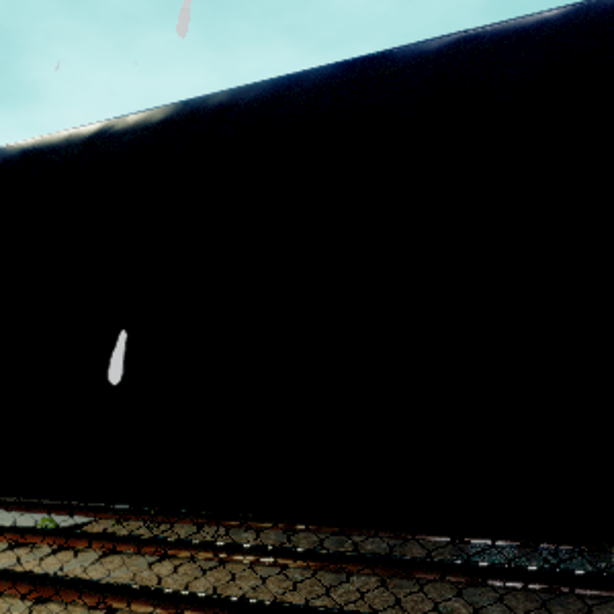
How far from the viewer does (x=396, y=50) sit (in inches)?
117

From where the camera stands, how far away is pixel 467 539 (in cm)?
814

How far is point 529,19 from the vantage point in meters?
2.82

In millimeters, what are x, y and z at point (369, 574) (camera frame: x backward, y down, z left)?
(-6330, 2694, -603)

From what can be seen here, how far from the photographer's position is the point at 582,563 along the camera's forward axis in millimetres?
7417

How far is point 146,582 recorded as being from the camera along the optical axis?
586 cm

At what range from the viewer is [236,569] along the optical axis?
643 cm

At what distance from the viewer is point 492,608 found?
528cm

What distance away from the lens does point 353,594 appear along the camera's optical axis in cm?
558

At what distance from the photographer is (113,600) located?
4.82 meters
